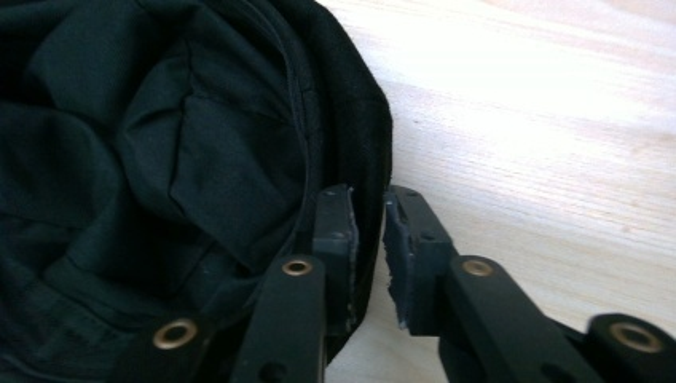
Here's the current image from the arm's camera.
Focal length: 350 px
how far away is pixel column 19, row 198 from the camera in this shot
Around 137 mm.
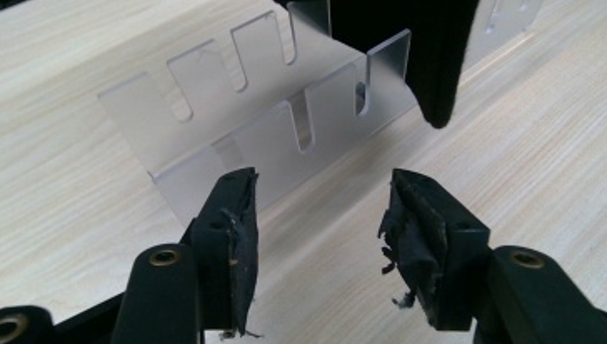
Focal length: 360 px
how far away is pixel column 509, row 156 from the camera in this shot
Around 222 mm.
